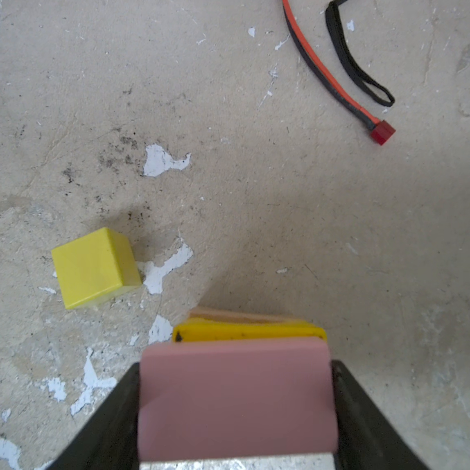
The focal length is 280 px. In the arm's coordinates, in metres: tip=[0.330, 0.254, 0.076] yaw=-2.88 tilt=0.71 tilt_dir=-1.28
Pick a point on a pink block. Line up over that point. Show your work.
Pink block: pixel (237, 400)
Going straight down, the gripper lands at: (230, 380)
Gap right in the picture ~ 0.002 m
Gap up in the picture ~ -0.003 m
Picture right, in the arm's axes = (cos(yaw), sin(yaw)) = (cos(-2.88), sin(-2.88)) = (-0.966, -0.259)
Picture up, in the arm's axes = (-sin(yaw), cos(yaw)) = (0.259, -0.966)
Move = gap right * picture right + gap up * picture up = 0.002 * (-0.966, -0.259) + (-0.003) * (0.259, -0.966) = (-0.003, 0.002) m
Target = tip + move = (0.330, 0.254) + (-0.003, 0.002) = (0.327, 0.256) m
Length of the move = sqrt((-0.003)**2 + 0.002**2) = 0.004 m
Lined up to begin with (within 0.02 m)? 0.004 < 0.02, so yes
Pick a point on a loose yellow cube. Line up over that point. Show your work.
Loose yellow cube: pixel (93, 268)
Going straight down, the gripper lands at: (230, 380)
Gap right in the picture ~ -0.069 m
Gap up in the picture ~ 0.038 m
Picture right, in the arm's axes = (cos(yaw), sin(yaw)) = (cos(-2.88), sin(-2.88)) = (-0.966, -0.259)
Picture up, in the arm's axes = (-sin(yaw), cos(yaw)) = (0.259, -0.966)
Move = gap right * picture right + gap up * picture up = -0.069 * (-0.966, -0.259) + 0.038 * (0.259, -0.966) = (0.076, -0.019) m
Target = tip + move = (0.330, 0.254) + (0.076, -0.019) = (0.406, 0.235) m
Length of the move = sqrt(0.076**2 + (-0.019)**2) = 0.078 m
Lined up to begin with (within 0.02 m)? 0.078 >= 0.02, so no
